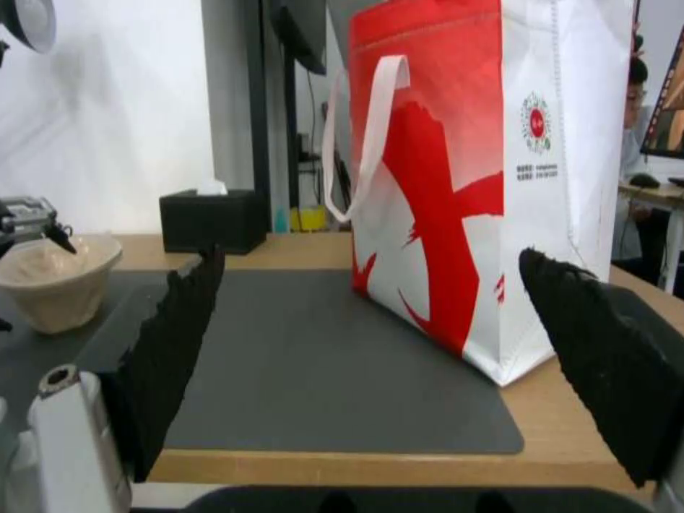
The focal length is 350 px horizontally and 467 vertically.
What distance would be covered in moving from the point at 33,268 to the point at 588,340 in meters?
0.675

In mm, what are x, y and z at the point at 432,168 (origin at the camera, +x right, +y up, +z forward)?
(91, 66, 352)

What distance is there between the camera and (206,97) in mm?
891

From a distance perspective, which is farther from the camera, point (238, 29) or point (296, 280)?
point (238, 29)

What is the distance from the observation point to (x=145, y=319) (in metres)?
0.082

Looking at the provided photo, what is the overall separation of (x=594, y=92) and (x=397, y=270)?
0.825 feet

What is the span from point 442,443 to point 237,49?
1.030 m

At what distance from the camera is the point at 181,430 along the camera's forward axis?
32.1cm

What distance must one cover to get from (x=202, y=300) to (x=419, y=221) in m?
0.297

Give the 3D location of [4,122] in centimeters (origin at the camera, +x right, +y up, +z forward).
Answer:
(-90.7, 27.1, 93.6)

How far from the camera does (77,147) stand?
3.064 feet

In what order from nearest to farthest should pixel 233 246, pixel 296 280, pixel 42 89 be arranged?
pixel 296 280 → pixel 233 246 → pixel 42 89

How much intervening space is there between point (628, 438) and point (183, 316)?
0.114 metres

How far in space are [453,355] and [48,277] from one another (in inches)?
23.59

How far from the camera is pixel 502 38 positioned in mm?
314

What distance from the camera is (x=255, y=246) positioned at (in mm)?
803

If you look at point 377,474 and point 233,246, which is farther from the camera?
point 233,246

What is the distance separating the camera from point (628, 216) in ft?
5.151

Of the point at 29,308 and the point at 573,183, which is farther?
the point at 29,308

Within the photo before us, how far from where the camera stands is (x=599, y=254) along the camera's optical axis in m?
0.393

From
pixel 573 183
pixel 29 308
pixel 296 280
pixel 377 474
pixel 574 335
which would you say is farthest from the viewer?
pixel 296 280

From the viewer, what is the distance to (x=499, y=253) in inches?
13.17

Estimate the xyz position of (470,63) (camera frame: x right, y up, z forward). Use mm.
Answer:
(119, 134, 322)
